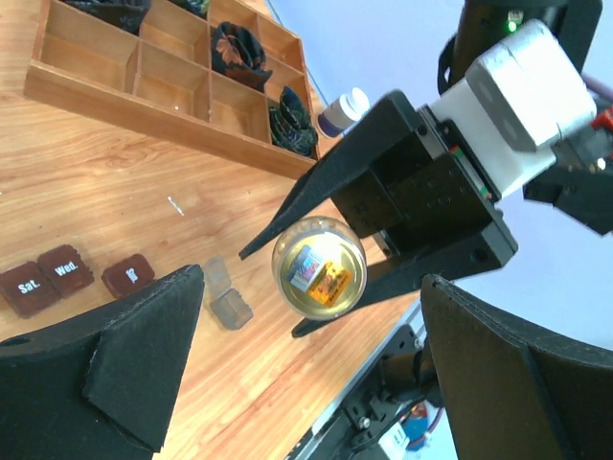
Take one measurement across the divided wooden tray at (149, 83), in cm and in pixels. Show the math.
Actual size ≈ 34.6 cm
Edge pixels: (39, 21), (310, 103)
Size in pixels = √((310 - 39)² + (103 - 21)²) = 283 px
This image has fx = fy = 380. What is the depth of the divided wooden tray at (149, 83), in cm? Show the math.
Depth = focal length × actual size / size in pixels = 380 × 34.6 / 283 = 46.5 cm
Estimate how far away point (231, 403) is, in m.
0.377
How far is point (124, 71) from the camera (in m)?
0.434
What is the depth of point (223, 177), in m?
0.480
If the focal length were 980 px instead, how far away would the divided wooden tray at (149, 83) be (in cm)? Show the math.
Depth = focal length × actual size / size in pixels = 980 × 34.6 / 283 = 119.8 cm
